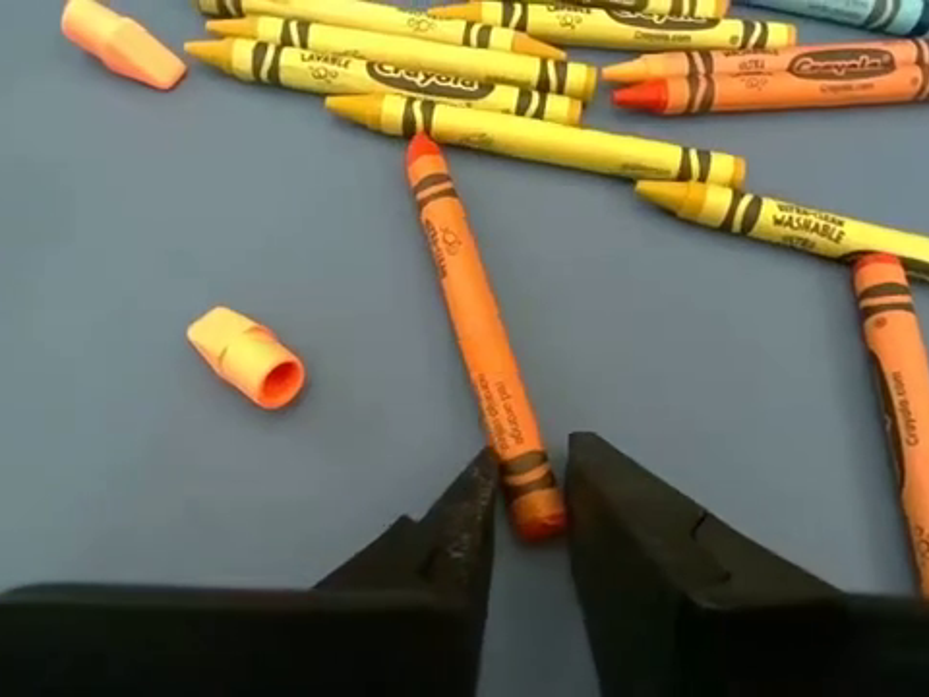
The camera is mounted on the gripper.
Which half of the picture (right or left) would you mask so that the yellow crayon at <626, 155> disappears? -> right
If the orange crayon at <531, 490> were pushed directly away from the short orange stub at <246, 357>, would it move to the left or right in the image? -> right
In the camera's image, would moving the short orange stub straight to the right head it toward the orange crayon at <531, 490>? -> yes
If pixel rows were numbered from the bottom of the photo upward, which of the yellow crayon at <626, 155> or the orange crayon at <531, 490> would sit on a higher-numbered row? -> the yellow crayon
